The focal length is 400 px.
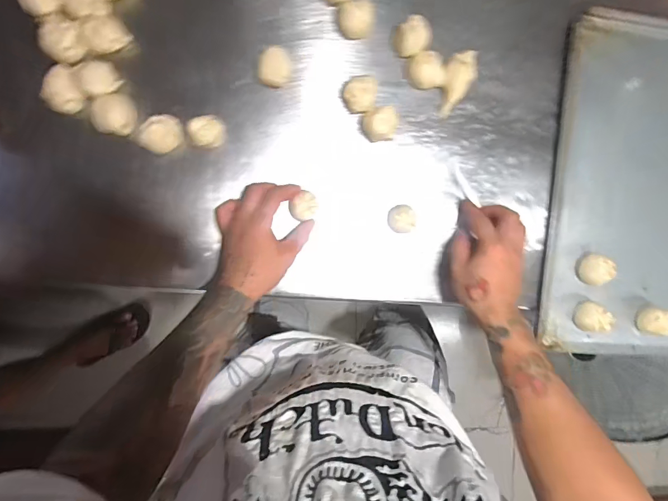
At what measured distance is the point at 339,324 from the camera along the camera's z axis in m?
1.310

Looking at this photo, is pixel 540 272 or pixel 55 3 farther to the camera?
pixel 540 272

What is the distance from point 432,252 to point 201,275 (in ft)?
1.041

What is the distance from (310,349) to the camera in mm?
505

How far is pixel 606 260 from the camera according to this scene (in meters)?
0.527

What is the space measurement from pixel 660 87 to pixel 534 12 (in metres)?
0.205

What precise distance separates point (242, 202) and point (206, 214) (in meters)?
0.056

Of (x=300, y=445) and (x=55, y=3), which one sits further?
(x=55, y=3)

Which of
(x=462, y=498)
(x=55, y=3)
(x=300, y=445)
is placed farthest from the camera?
(x=55, y=3)

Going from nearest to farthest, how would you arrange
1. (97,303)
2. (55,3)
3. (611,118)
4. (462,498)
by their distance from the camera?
1. (462,498)
2. (55,3)
3. (611,118)
4. (97,303)

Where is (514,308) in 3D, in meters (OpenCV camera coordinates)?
(0.213, 0.069, 0.467)

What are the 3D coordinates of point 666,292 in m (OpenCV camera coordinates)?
(0.485, 0.061, 0.574)

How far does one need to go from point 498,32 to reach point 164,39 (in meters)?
0.434

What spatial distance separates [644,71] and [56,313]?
1.701 meters

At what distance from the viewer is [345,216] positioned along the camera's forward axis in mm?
574

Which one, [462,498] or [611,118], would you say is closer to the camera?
[462,498]

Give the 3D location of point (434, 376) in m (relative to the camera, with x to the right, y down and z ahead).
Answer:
(0.158, 0.197, 0.621)

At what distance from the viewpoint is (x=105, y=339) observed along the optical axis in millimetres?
1246

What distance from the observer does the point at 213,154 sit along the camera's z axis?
0.505m

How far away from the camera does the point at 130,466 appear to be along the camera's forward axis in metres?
0.328

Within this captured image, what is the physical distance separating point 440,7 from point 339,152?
23.6 centimetres

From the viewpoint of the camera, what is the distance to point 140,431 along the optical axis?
0.338m

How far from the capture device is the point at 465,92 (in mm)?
541
